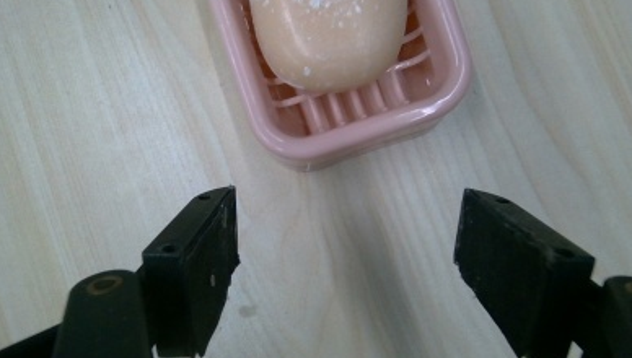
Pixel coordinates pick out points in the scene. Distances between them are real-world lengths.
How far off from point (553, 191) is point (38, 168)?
0.235 meters

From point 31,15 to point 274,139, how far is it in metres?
0.144

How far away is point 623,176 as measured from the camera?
0.155 metres

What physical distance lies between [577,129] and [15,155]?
25.7 cm

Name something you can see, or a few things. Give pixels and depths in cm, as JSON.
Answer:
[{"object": "pink soap dish", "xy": [447, 78], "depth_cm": 12.5}]

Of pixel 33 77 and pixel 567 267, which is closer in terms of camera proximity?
pixel 567 267

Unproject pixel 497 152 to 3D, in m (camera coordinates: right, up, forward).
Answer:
(0.081, 0.012, 0.157)

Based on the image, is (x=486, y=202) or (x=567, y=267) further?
(x=486, y=202)

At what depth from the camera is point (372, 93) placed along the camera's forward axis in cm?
13.5

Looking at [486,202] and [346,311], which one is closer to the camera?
[486,202]

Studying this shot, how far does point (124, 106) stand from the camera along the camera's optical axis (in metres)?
0.163

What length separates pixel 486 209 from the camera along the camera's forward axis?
3.27 inches

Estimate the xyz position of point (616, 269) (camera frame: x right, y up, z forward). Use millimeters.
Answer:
(131, -40, 154)

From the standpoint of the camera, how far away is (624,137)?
0.512 ft

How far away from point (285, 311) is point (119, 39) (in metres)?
0.148

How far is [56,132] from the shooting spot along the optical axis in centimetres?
16.3

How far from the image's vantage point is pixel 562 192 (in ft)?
0.512

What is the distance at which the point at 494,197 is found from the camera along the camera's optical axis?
8.8 centimetres
